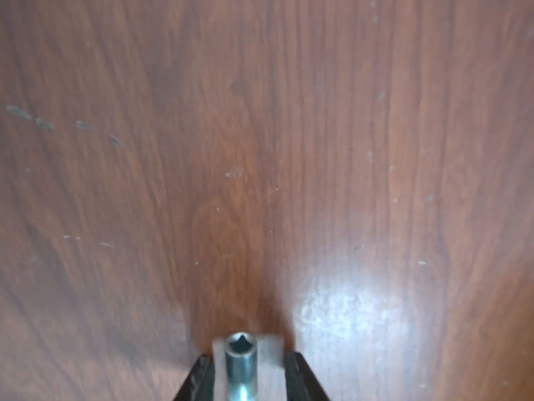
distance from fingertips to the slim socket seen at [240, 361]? 0.8 cm.
